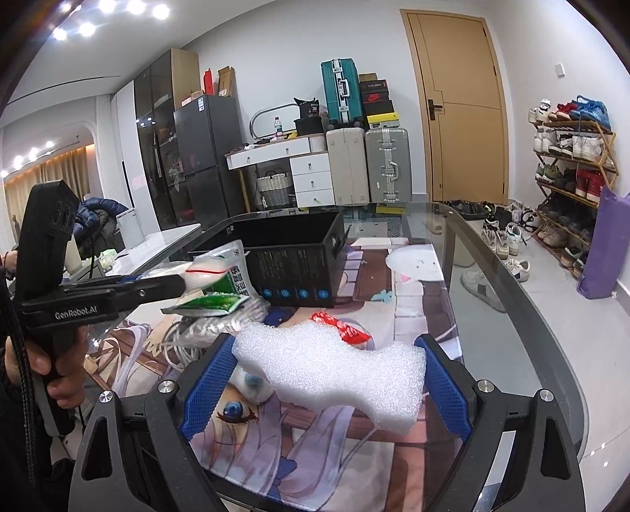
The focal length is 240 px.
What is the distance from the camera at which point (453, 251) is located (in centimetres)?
36.0

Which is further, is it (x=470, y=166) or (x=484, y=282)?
(x=470, y=166)

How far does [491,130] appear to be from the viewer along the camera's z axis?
1656mm

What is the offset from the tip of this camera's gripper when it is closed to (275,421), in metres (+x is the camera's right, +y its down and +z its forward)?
(-0.038, 0.070, 0.019)

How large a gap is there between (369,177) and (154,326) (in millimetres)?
1871

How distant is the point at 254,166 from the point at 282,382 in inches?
103.61

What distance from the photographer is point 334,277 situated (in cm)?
27.0

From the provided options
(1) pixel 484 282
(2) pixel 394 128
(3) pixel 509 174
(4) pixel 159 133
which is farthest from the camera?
(4) pixel 159 133

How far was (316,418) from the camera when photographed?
150 millimetres

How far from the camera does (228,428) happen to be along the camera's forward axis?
0.466 feet

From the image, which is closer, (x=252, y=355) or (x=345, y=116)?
(x=252, y=355)

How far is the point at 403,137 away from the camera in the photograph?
1.57 meters

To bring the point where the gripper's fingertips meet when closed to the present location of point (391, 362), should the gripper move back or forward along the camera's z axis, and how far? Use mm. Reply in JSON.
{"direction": "back", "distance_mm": 32}

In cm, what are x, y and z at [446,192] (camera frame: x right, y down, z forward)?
(120.2, -81.7, 213.7)

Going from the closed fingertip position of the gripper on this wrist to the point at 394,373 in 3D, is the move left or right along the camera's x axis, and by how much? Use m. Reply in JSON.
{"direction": "right", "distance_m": 0.027}

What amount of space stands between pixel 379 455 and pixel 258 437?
0.08m

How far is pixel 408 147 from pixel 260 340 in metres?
1.91

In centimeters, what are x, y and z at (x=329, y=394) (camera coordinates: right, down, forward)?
(0.1, 5.1, 9.2)

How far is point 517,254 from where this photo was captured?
112.2 cm

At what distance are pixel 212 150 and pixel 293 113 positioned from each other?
2.873ft

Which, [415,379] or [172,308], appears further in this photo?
[172,308]

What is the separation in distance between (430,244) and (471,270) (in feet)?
0.29

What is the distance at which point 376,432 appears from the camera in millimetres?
134

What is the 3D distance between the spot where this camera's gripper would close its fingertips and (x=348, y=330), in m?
0.07

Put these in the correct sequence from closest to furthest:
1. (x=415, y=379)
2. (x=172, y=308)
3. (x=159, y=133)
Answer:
(x=415, y=379)
(x=172, y=308)
(x=159, y=133)

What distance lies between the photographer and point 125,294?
125mm

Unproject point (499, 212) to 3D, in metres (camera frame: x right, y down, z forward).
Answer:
(1.300, -0.459, 1.442)
